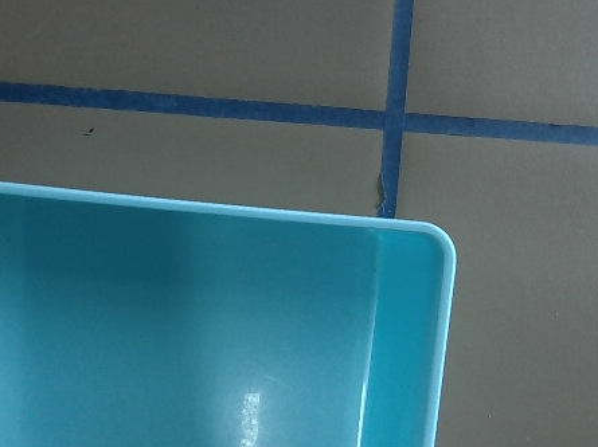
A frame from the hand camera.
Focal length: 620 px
Query: Not the pixel distance, the real one: how far is the spot at (288, 371) from the spot at (140, 28)?
Result: Roughly 20 centimetres.
Query: Estimate depth: the spot at (548, 81).
Result: Roughly 34 centimetres.
Query: Give the depth of the spot at (288, 371) relative to the camera.
Result: Roughly 34 centimetres.
Query: Please tell me the depth of the spot at (401, 207) as seen from the camera.
Result: Roughly 34 centimetres.
Query: depth from camera for the spot at (458, 184)
Result: Roughly 34 centimetres.
Query: What's the 3D distance the spot at (245, 365) to the spot at (458, 184)?
Result: Roughly 15 centimetres.
Query: does the spot at (366, 400) sit further than 64 centimetres away from the lens
Result: No.
